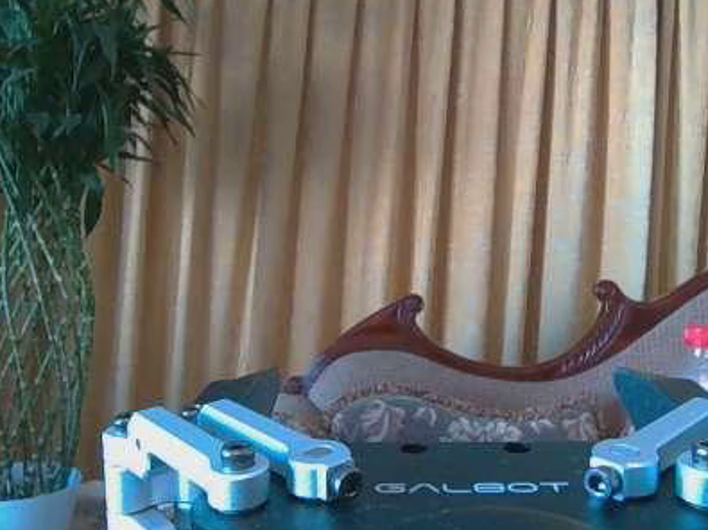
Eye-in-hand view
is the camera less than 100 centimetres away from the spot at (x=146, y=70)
No
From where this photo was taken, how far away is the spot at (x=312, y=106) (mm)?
Estimated at 2562 millimetres.
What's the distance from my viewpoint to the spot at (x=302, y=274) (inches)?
That's 102.2 inches.
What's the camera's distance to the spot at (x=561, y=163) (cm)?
Close to 247.1 centimetres.
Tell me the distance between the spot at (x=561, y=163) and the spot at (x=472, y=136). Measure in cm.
Looks like 33.7 centimetres.
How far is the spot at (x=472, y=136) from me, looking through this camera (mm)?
That's 2503 millimetres.
